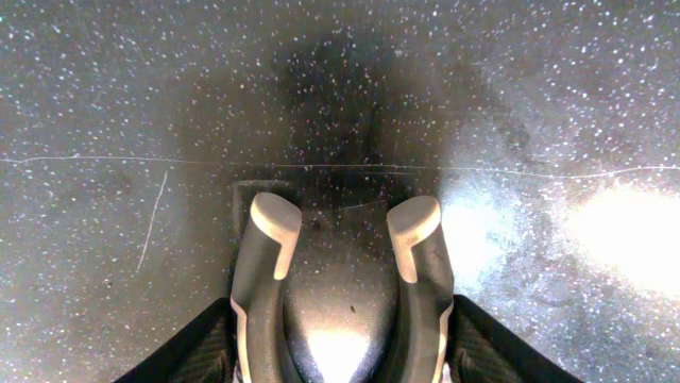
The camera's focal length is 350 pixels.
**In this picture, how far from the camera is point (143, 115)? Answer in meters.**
0.080 m

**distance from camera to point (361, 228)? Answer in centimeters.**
9.1 cm

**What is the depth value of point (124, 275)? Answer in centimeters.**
9.3 cm

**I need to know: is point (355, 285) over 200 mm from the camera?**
no

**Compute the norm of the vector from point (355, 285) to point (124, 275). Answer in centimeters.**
6.3 cm

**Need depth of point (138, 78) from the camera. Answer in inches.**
3.1 in

